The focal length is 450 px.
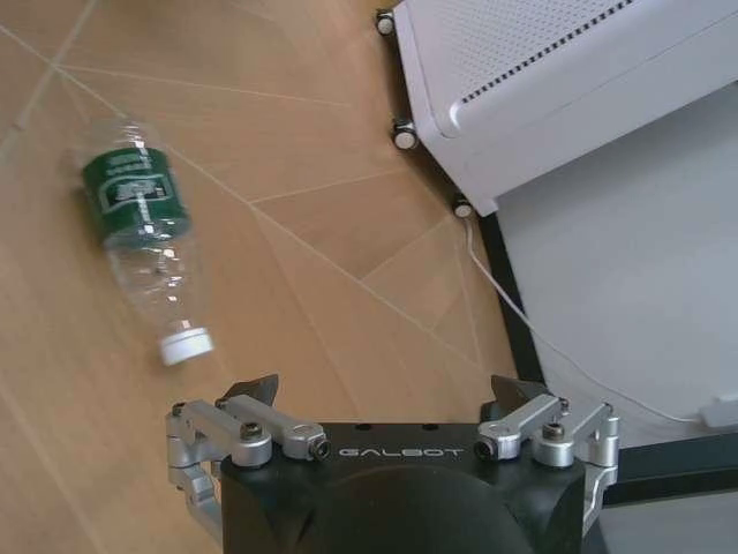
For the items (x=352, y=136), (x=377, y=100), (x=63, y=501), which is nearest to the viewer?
(x=63, y=501)

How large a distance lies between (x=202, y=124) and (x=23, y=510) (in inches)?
14.72

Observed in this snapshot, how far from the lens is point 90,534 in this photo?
0.848 ft

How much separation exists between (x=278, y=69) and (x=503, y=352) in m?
0.77

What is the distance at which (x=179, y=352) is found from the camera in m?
0.32

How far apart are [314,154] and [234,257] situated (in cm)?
27.7

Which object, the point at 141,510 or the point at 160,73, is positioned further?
the point at 160,73

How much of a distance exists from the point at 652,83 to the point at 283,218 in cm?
79.3

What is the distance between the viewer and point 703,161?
1041mm

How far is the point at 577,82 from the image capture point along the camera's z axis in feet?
2.80

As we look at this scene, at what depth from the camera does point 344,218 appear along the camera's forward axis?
0.66 m

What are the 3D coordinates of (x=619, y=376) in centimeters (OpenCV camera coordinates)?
(54.4, 20.4, 95.4)

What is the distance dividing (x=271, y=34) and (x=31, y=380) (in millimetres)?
614

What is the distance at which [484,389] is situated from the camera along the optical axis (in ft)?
2.86

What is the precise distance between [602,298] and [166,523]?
102.4 centimetres

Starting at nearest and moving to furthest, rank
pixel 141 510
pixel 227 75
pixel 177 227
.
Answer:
pixel 141 510, pixel 177 227, pixel 227 75

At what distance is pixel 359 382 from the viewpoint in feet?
1.75

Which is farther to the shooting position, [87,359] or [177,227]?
[177,227]

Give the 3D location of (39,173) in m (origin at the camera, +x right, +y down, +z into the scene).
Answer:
(-0.226, -0.075, 0.314)

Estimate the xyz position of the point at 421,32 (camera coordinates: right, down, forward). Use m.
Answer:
(0.143, -0.608, 1.102)

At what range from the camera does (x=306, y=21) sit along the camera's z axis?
832 millimetres

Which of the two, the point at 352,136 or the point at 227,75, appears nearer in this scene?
the point at 227,75

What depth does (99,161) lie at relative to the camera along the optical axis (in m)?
0.31
